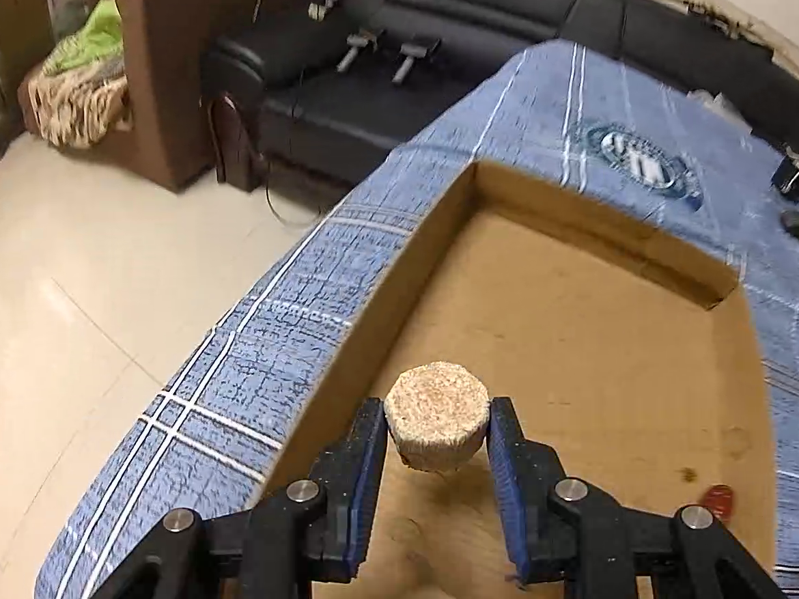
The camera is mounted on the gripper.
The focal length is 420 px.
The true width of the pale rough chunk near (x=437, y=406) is 2.8 centimetres.
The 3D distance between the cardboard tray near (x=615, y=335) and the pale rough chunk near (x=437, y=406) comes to 15.3 centimetres.
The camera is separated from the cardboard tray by 22.8 centimetres.
